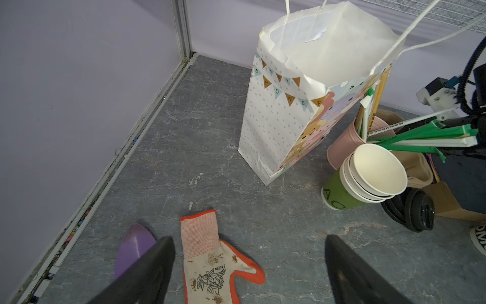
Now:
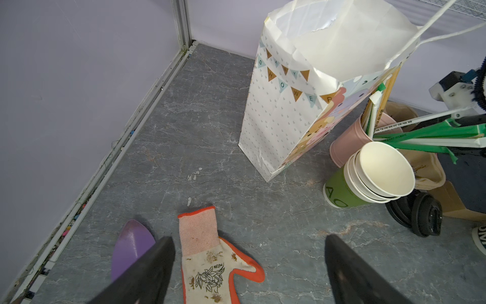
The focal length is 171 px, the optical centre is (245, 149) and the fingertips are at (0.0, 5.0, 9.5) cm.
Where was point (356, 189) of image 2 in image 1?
[352, 190]
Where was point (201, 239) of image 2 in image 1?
[202, 241]
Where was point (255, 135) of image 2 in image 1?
[253, 140]
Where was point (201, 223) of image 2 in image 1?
[202, 226]
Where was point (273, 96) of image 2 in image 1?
[269, 102]
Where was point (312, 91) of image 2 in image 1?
[304, 96]
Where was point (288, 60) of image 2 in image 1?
[281, 69]
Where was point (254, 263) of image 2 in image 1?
[254, 264]
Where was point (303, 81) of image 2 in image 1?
[295, 87]
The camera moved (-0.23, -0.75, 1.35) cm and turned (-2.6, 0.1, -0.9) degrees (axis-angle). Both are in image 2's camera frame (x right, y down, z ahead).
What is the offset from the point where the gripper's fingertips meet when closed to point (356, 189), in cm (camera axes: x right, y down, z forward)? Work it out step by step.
In image 1: (352, 190)
Lens distortion: small
Without the rotation = (352, 190) rotated by (2.6, -0.1, 0.9) degrees = (350, 183)
Disparity in x = 350 - 356 = -6 px, too small to triangulate
Depth by eye ≈ 28.4 cm
Right of the camera ≈ 18.6 cm
Down from the camera ≈ 6.2 cm
From the fingertips = (right, down, depth) - fingertips = (18.6, 6.2, 28.4) - (0.0, 5.0, 9.5) = (18.6, 1.2, 18.9) cm
Between the fingers? no
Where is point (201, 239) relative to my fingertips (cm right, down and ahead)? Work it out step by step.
In image 1: (202, 241)
Lens distortion: small
Without the rotation = (202, 241) rotated by (2.6, -0.1, 0.9) degrees = (201, 231)
Disparity in y = 231 - 239 = -8 px, too small to triangulate
Depth by eye ≈ 30.0 cm
Right of the camera ≈ -7.6 cm
Down from the camera ≈ 14.7 cm
From the fingertips = (right, down, depth) - fingertips = (-7.6, 14.7, 30.0) - (0.0, 5.0, 9.5) = (-7.6, 9.7, 20.5) cm
Between the fingers? no
